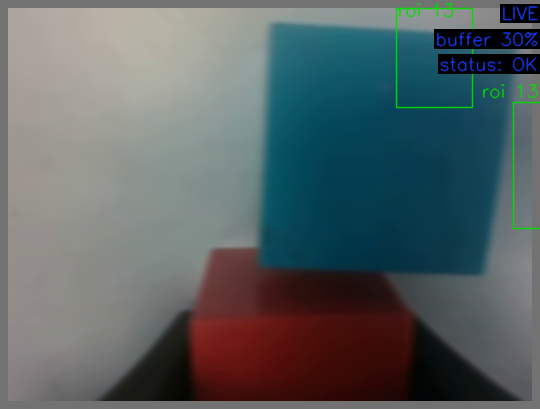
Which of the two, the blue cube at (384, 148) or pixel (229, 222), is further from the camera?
Pixel (229, 222) is further.
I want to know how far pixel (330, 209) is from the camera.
The camera is 85 mm from pixel (330, 209).
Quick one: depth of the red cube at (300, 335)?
About 98 mm.
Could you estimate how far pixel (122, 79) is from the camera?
It's about 115 mm away.
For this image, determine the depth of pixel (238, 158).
It's roughly 121 mm from the lens.
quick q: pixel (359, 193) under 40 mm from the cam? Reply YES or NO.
NO
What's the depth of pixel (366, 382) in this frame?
Its depth is about 101 mm.
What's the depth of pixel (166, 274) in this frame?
Estimated at 127 mm.
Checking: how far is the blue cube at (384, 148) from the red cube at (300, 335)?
That's roughly 40 mm.
